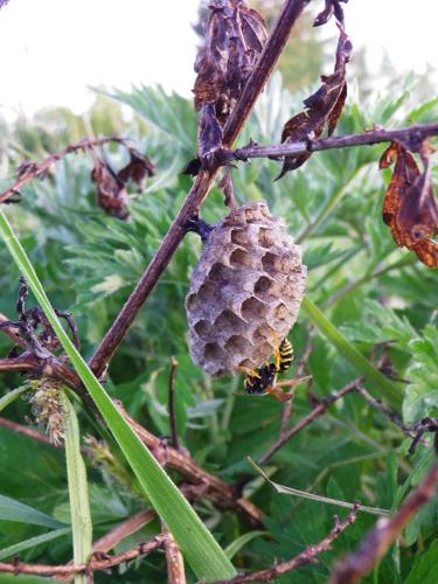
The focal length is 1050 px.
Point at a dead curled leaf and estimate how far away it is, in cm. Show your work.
Location: (319, 108)
Edge pixels: (279, 178), (350, 42)
Apparent size = sqrt((350 - 279)**2 + (178 - 42)**2) = 153 px
Real size ~ 3.1 cm
Distance from the camera = focal length * real size / apparent size = 1050 * 3.1 / 153 = 21.3 cm
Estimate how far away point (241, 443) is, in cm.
35.3
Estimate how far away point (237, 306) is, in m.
0.212
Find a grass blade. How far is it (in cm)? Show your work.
Location: (317, 496)
Edge pixels: (248, 459), (387, 515)
Apparent size = sqrt((387 - 248)**2 + (515 - 459)**2) = 150 px
Real size ~ 3.2 cm
Distance from the camera = focal length * real size / apparent size = 1050 * 3.2 / 150 = 22.4 cm
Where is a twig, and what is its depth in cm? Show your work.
Location: (196, 474)
Edge pixels: (116, 404), (261, 523)
Apparent size = sqrt((261 - 116)**2 + (523 - 404)**2) = 188 px
Real size ~ 5.0 cm
Distance from the camera = focal length * real size / apparent size = 1050 * 5.0 / 188 = 27.9 cm
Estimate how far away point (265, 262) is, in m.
0.219
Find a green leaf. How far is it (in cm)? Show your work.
Location: (354, 355)
Edge pixels: (303, 300), (401, 404)
Apparent size = sqrt((401 - 303)**2 + (404 - 300)**2) = 143 px
Real size ~ 4.0 cm
Distance from the camera = focal length * real size / apparent size = 1050 * 4.0 / 143 = 29.4 cm
